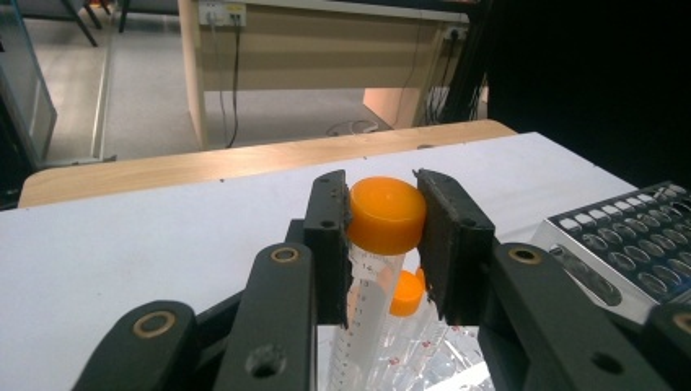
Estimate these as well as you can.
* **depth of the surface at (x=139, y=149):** 166.4 centimetres
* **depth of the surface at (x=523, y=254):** 7.4 centimetres
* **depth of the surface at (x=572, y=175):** 55.9 centimetres
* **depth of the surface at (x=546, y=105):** 129.5 centimetres
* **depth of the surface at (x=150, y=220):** 34.2 centimetres
